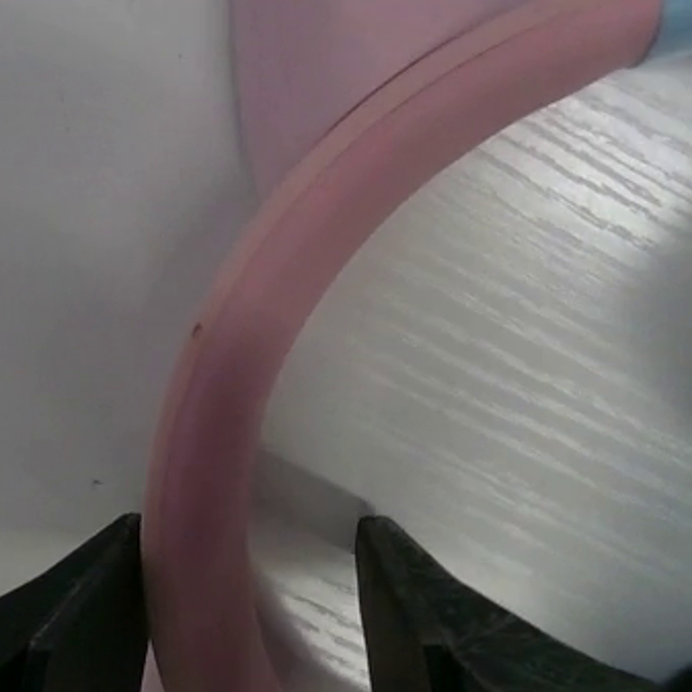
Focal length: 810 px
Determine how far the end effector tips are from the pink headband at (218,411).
3.2 centimeters

